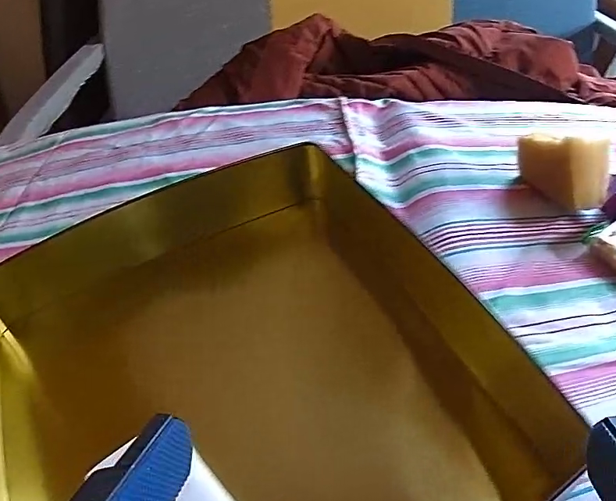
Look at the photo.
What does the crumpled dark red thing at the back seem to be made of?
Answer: Fabric
For the gold tin tray at pixel [251, 215] and the dark red cloth at pixel [430, 59], whose distance to the camera is larger?
Answer: the dark red cloth
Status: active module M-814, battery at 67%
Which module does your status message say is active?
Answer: M-814
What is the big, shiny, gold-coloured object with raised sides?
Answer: A tray
When you look at this picture and think about how far things are from the camera, which would you say is nearer, the point at [308, 286] or the point at [443, 320]?
Answer: the point at [443, 320]
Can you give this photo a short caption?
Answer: An empty gold tray sits on a striped tablecloth, with a yellowish block off to the right.
